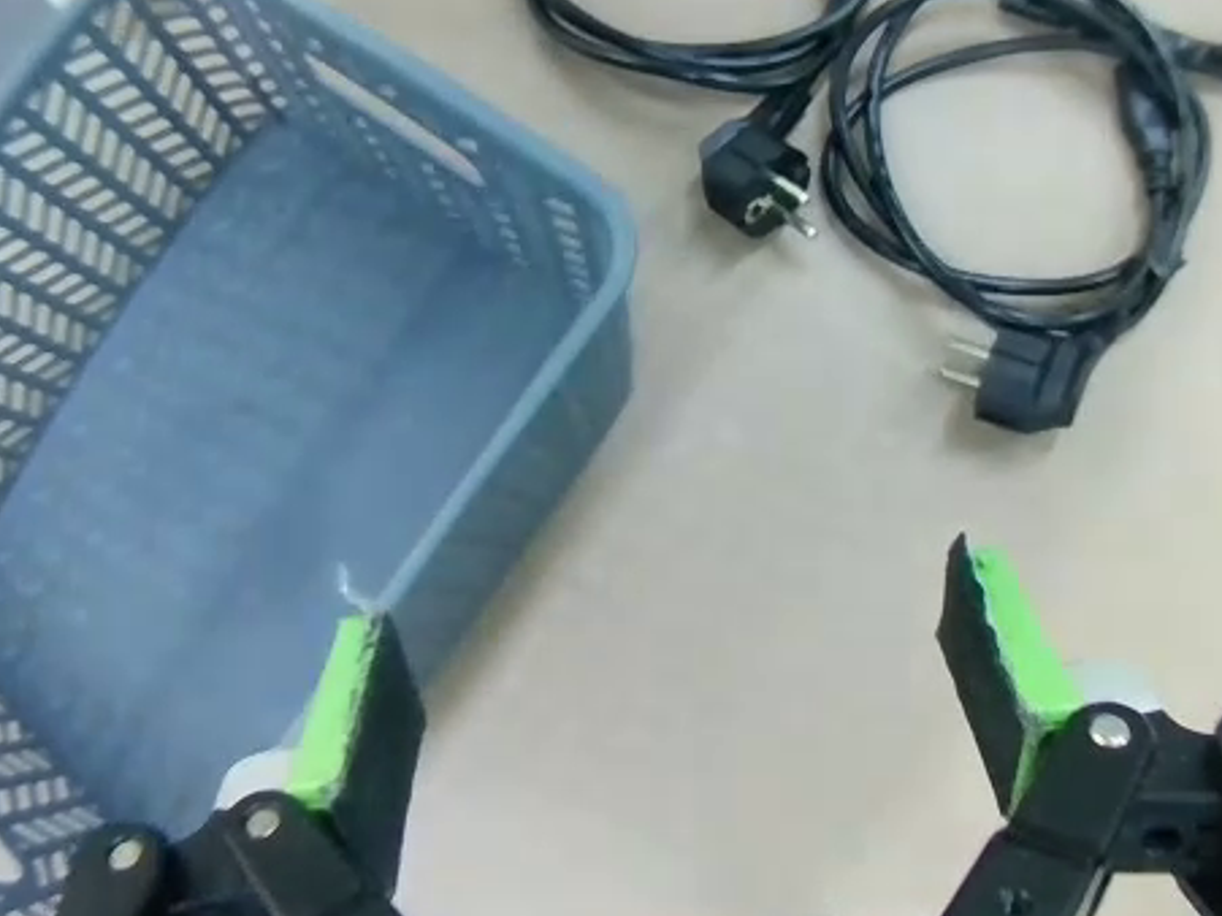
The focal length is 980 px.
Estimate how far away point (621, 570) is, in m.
0.345
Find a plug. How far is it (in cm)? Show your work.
Location: (1028, 378)
Edge pixels: (1017, 432), (1024, 332)
Apparent span = sqrt((1024 - 1017)^2 + (432 - 332)^2) = 100 px
Physical span ≈ 3.5 cm
Distance = focal length * physical span / apparent span = 980 * 3.5 / 100 = 34.3 cm
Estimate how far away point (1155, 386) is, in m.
0.354
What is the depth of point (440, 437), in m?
0.354
